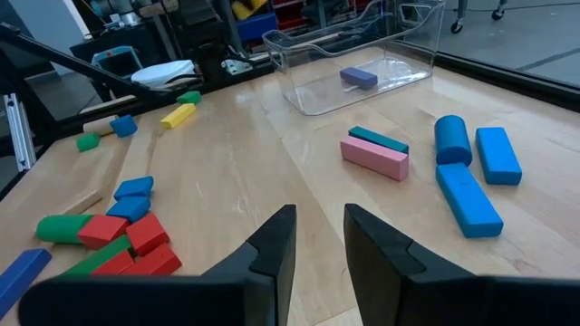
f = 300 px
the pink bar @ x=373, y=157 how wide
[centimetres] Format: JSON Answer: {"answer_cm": 2.5}
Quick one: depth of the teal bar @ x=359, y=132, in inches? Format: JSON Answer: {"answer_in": 12.9}
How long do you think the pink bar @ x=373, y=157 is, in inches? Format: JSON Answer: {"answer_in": 3.0}
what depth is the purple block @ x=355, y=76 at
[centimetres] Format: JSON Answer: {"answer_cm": 43.1}
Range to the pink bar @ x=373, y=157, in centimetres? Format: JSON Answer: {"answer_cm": 29.8}
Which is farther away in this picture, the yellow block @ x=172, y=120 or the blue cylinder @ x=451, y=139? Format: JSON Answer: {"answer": "yellow block"}
